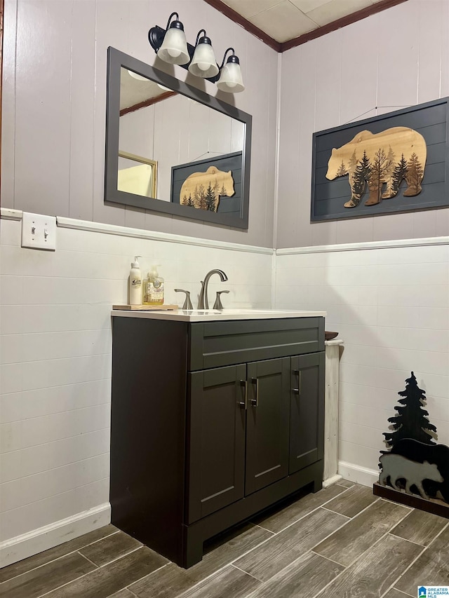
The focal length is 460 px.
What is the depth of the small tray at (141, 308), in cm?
197.9
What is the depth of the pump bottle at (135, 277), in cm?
201.0
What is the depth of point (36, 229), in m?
1.729
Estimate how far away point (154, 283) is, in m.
2.086
